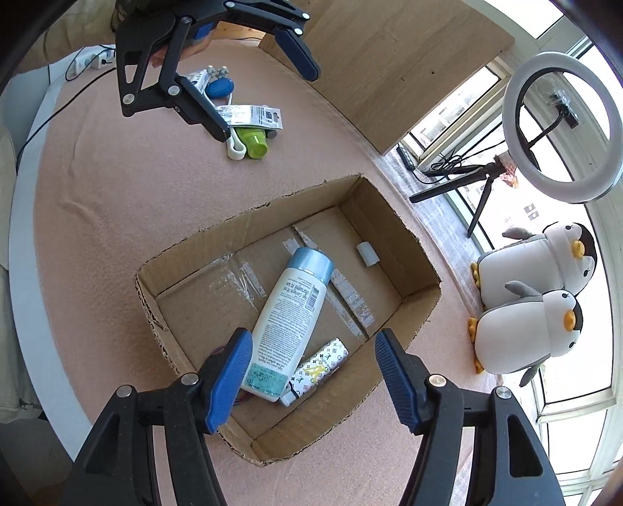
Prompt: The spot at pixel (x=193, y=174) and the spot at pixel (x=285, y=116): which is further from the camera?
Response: The spot at pixel (x=285, y=116).

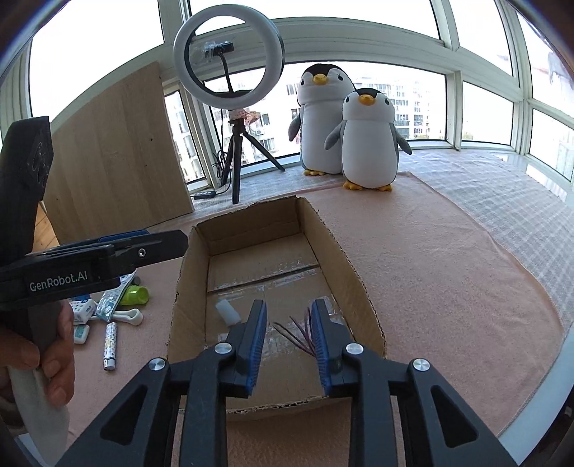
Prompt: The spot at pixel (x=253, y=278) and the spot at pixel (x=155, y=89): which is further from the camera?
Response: The spot at pixel (x=155, y=89).

